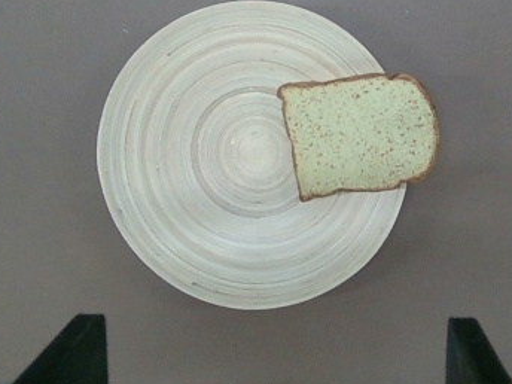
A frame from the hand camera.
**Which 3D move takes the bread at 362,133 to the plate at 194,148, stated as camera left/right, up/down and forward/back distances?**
16.4 cm left; 1.7 cm down; 4.1 cm forward.

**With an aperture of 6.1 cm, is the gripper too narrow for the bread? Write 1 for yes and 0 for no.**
1

